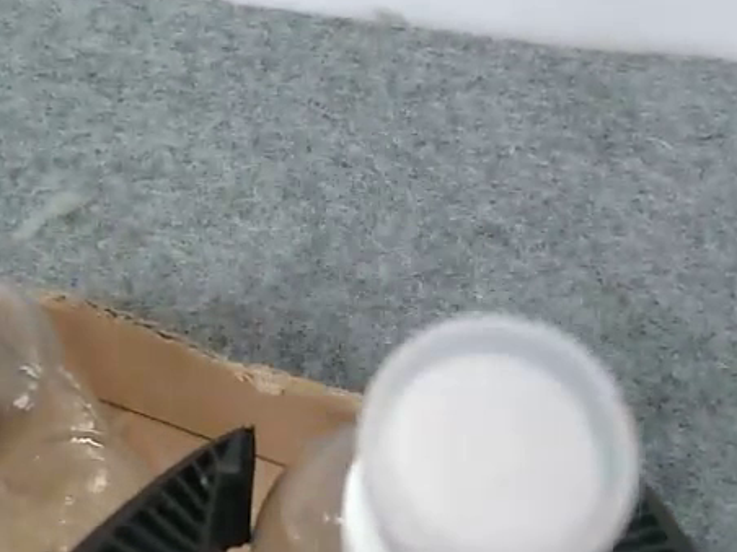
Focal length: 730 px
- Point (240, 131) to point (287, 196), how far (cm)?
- ~4.7cm
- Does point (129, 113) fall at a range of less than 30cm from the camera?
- nope
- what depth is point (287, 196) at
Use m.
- ~0.350m
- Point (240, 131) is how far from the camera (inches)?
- ~14.5in
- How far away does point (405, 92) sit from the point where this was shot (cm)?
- ~38.5cm
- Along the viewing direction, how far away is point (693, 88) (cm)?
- ~38.5cm
